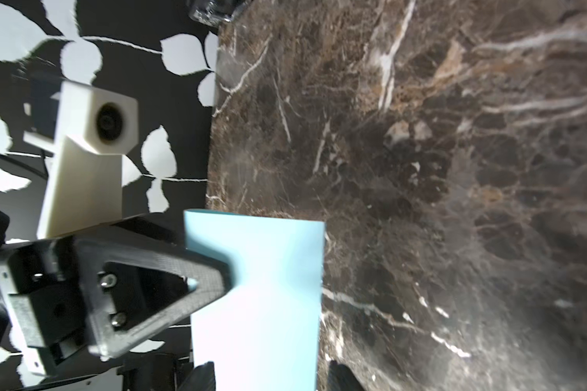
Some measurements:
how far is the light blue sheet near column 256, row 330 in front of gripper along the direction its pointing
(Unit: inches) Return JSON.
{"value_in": 1.1}
